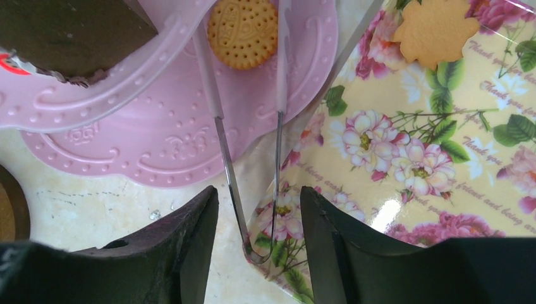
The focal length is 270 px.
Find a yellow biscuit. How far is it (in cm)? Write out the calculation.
Position in the image: (243, 22)
Endpoints: (208, 34), (277, 34)
Size in pixels = 277 - 208 = 69 px
Real size ≈ 4.5 cm
Depth = focal length * real size / size in pixels = 270 * 4.5 / 69 = 17.6 cm
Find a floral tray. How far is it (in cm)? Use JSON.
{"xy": [414, 152], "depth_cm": 17.0}
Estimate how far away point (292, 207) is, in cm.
18.1
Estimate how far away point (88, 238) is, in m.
0.202
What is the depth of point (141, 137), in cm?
18.9
